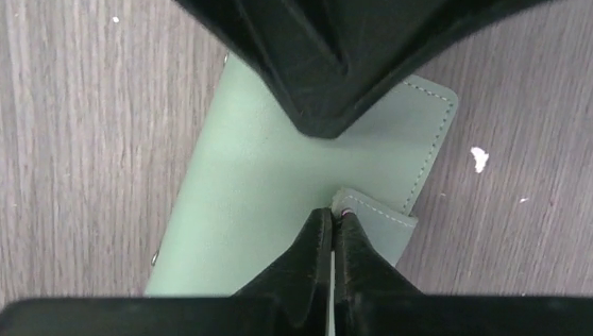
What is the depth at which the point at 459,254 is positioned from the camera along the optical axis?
18.3 centimetres

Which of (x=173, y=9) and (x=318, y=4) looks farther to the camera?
(x=173, y=9)

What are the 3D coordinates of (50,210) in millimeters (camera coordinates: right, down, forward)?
(-86, 15, 170)

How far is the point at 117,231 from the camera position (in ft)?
0.57

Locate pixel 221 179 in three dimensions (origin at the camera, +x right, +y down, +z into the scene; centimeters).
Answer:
(-2.3, 0.4, 15.0)

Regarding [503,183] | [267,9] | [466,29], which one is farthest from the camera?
[503,183]

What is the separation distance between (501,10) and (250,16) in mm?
57

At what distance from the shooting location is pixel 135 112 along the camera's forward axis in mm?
161

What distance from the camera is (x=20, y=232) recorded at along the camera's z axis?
173 millimetres

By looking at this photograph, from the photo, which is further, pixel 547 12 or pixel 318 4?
pixel 547 12

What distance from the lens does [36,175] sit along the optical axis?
0.17 m

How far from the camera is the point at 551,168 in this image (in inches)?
6.81

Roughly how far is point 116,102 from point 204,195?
1.75 inches

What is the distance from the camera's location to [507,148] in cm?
17.0

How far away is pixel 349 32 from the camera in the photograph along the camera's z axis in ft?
0.31

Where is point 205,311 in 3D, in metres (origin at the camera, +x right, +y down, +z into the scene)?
(-0.006, 0.010, 0.034)

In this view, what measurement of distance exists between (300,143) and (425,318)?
11.8 cm

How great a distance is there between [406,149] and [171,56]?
0.274 feet

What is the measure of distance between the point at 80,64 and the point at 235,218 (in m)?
0.07

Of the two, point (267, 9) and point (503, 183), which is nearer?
point (267, 9)

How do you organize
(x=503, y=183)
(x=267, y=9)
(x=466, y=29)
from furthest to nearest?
(x=503, y=183), (x=267, y=9), (x=466, y=29)

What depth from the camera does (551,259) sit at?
0.18m

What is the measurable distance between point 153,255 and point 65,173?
42 mm
